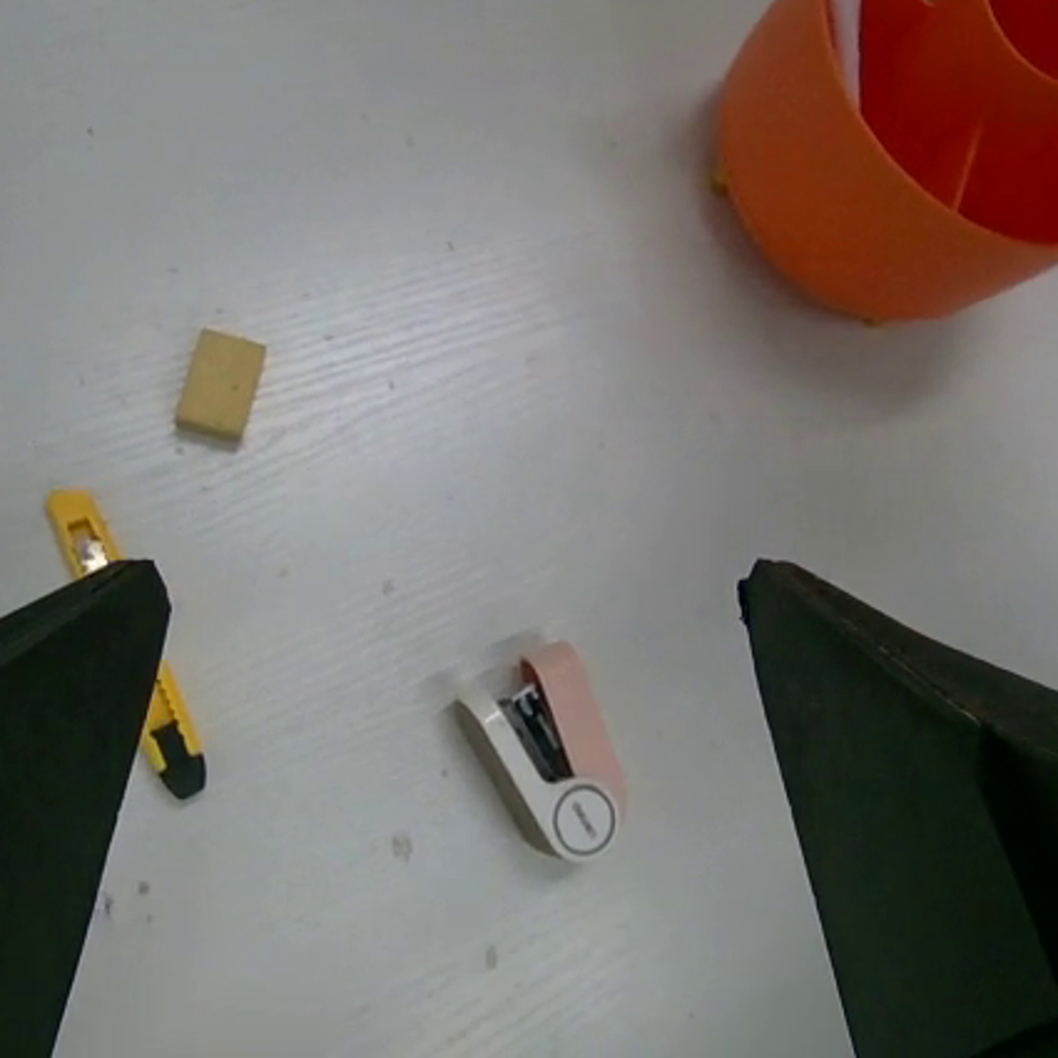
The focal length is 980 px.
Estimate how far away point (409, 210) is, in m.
0.364
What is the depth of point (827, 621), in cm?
11.8
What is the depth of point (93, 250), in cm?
32.7
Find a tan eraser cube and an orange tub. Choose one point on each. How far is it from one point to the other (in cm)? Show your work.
Tan eraser cube: pixel (227, 362), depth ≈ 32.0 cm
Orange tub: pixel (1009, 138), depth ≈ 33.4 cm
Offset in the image plane ≈ 27.8 cm
Depth offset = 33.4 − 32.0 = 1.4 cm
Straight-line distance = √(offset in the image plane² + depth offset²) = √(27.8² + 1.4²) = 27.8 cm
